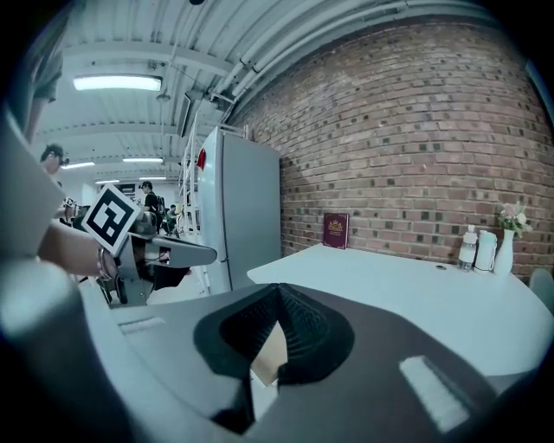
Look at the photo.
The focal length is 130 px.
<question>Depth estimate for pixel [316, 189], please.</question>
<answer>906 mm</answer>
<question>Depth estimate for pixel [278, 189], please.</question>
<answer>1065 mm</answer>
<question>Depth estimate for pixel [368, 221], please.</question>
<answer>671 mm</answer>
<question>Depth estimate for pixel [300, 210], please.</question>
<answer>1023 mm</answer>
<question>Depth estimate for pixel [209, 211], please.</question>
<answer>813 mm</answer>
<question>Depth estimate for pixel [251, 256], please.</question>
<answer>911 mm</answer>
